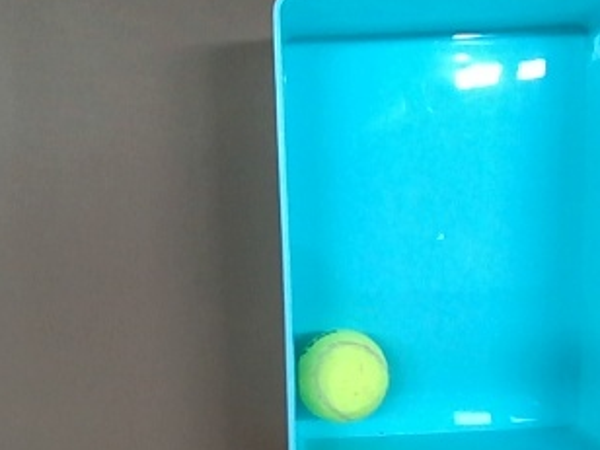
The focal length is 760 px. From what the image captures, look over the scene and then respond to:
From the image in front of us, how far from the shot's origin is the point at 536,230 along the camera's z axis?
58.4 centimetres

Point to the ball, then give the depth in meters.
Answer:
(343, 376), 0.518 meters

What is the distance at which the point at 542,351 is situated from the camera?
23.19 inches

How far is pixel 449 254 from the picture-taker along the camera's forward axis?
22.81 inches

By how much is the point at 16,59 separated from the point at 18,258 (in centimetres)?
14.4

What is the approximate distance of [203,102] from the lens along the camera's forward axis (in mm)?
557

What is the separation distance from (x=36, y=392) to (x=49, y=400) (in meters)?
0.012

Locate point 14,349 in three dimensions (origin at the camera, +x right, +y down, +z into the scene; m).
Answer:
(-0.218, 0.095, 0.554)

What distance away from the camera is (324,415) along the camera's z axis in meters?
0.526

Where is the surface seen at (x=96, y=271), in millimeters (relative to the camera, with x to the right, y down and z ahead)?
(-153, 35, 556)

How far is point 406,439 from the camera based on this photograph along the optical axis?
22.67 inches

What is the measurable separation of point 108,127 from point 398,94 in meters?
0.213

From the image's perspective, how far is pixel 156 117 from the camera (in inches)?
21.83

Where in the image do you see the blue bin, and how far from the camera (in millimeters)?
[484, 186], 578 millimeters

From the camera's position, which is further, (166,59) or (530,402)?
(530,402)

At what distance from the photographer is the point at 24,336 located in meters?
0.554

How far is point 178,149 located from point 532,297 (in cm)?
28.9
